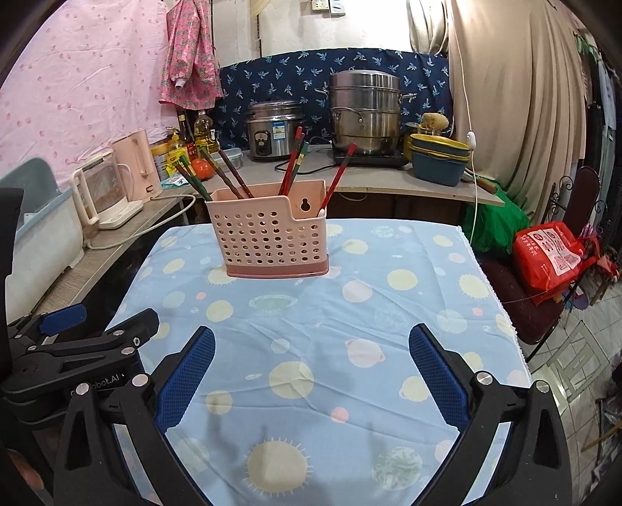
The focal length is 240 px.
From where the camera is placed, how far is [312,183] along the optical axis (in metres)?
0.369

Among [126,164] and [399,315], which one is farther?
[126,164]

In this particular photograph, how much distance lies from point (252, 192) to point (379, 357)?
0.315 metres

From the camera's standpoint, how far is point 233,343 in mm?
303

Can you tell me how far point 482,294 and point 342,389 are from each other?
284 mm

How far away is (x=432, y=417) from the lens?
199 mm

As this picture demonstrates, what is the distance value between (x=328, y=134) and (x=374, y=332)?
1120mm

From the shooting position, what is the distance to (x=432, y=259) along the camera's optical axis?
41.8 centimetres

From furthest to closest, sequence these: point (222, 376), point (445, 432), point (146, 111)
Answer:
point (146, 111) > point (222, 376) > point (445, 432)

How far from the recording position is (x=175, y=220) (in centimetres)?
71.2

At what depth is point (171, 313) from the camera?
348 mm

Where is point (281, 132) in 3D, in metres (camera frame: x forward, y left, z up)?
(0.857, 0.124, 0.511)

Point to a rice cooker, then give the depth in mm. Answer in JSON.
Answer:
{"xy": [274, 130], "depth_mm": 846}

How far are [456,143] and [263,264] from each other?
800mm

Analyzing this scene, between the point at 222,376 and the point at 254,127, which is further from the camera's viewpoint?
the point at 254,127

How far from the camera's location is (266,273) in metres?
0.408

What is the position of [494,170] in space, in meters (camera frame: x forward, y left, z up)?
(0.883, -0.903, 0.454)

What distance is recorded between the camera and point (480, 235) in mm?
772

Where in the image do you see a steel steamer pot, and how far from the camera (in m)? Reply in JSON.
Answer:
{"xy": [366, 113], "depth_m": 0.695}
